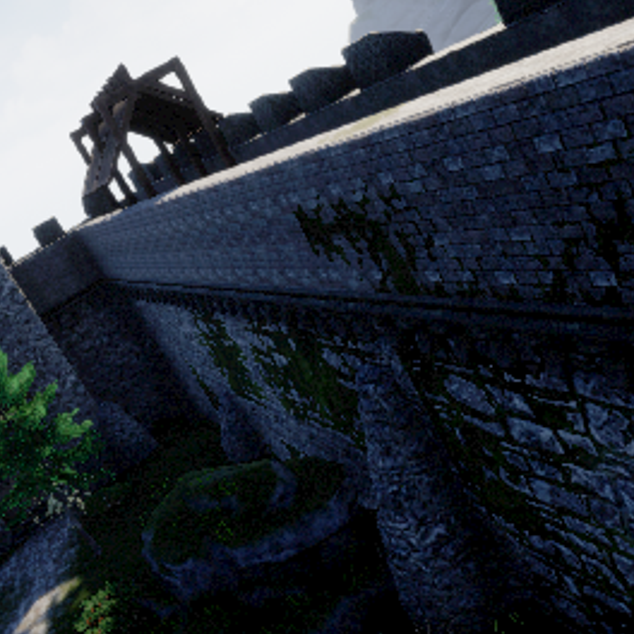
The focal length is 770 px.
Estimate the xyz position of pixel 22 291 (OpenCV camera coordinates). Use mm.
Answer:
(-13833, -1145, 34817)

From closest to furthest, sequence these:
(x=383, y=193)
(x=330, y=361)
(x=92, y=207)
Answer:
(x=383, y=193), (x=330, y=361), (x=92, y=207)

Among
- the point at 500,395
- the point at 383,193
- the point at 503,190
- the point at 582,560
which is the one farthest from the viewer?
the point at 582,560

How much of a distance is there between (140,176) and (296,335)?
8.78 meters

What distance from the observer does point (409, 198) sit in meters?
10.2

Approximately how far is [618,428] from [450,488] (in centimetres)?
589

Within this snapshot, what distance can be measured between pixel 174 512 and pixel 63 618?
6.37m

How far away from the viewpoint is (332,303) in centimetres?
1458

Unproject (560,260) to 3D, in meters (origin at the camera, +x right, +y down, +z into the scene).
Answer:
(2.52, -0.57, 8.47)

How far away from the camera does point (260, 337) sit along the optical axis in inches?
843

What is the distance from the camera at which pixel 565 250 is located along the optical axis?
833 centimetres

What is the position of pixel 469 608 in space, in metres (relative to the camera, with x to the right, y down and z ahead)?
(3.05, 6.00, 15.74)

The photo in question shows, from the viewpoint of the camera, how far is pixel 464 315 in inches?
430

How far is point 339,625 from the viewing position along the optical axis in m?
16.9

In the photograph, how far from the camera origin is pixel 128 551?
26448 mm

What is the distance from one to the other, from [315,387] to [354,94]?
7.14 metres

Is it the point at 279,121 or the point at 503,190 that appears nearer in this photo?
the point at 503,190

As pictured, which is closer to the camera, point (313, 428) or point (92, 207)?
point (313, 428)

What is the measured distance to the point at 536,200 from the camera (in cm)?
826

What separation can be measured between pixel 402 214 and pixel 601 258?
320 centimetres

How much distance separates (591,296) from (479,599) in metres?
9.50

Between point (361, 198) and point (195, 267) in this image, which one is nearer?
point (361, 198)

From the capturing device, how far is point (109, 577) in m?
25.1
